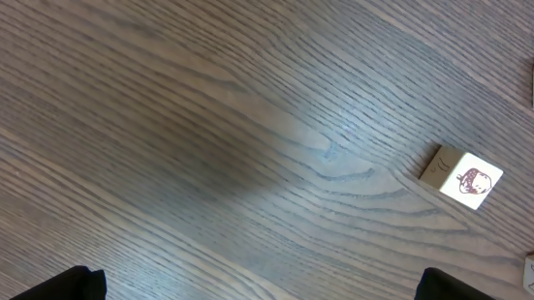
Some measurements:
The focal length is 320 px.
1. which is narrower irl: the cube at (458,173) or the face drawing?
The face drawing
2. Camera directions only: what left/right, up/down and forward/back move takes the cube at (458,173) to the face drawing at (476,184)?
Right by 0.012 m, down by 0.007 m and forward by 0.001 m
